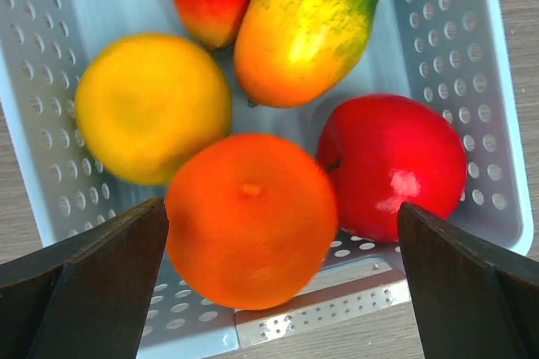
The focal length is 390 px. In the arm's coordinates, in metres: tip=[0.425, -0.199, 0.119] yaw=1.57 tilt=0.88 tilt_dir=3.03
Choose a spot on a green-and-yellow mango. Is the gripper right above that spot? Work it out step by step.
Green-and-yellow mango: pixel (312, 12)
Where the gripper would land: (281, 207)
Gap right in the image ≈ 0.018 m
Gap up in the image ≈ 0.088 m
Image right, in the arm's axes = (cos(yaw), sin(yaw)) = (cos(1.57), sin(1.57)) = (0.001, 1.000)
Image up, in the arm's axes = (-sin(yaw), cos(yaw)) = (-1.000, 0.001)
Move = gap right × image right + gap up × image up = 0.018 × (0.001, 1.000) + 0.088 × (-1.000, 0.001) = (-0.088, 0.018) m
Goal = tip + move = (0.425, -0.199) + (-0.088, 0.018) = (0.337, -0.181) m
Length of the move = √((-0.088)² + 0.018²) = 0.090 m
Lined up (within 0.02 m)? 0.090 ≥ 0.02, so no
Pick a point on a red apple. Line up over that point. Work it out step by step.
Red apple: pixel (392, 167)
Where the gripper would land: (281, 207)
Gap right in the image ≈ 0.054 m
Gap up in the image ≈ 0.015 m
Image right, in the arm's axes = (cos(yaw), sin(yaw)) = (cos(1.57), sin(1.57)) = (0.001, 1.000)
Image up, in the arm's axes = (-sin(yaw), cos(yaw)) = (-1.000, 0.001)
Move = gap right × image right + gap up × image up = 0.054 × (0.001, 1.000) + 0.015 × (-1.000, 0.001) = (-0.015, 0.054) m
Goal = tip + move = (0.425, -0.199) + (-0.015, 0.054) = (0.410, -0.145) m
Length of the move = √((-0.015)² + 0.054²) = 0.056 m
Lined up already (within 0.02 m)? 0.056 ≥ 0.02, so no
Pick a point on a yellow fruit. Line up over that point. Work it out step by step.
Yellow fruit: pixel (152, 107)
Where the gripper would land: (281, 207)
Gap right in the image ≈ -0.055 m
Gap up in the image ≈ 0.041 m
Image right, in the arm's axes = (cos(yaw), sin(yaw)) = (cos(1.57), sin(1.57)) = (0.001, 1.000)
Image up, in the arm's axes = (-sin(yaw), cos(yaw)) = (-1.000, 0.001)
Move = gap right × image right + gap up × image up = -0.055 × (0.001, 1.000) + 0.041 × (-1.000, 0.001) = (-0.041, -0.055) m
Goal = tip + move = (0.425, -0.199) + (-0.041, -0.055) = (0.384, -0.254) m
Length of the move = √((-0.041)² + (-0.055)²) = 0.069 m
Lined up already (within 0.02 m)? 0.069 ≥ 0.02, so no
